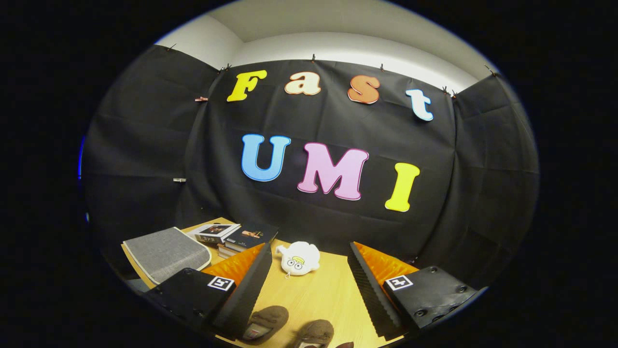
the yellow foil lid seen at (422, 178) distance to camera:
no yellow foil lid in this image
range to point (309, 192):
33.3 inches
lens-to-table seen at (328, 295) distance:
15.8 inches
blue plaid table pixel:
not visible
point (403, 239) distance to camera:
30.6 inches
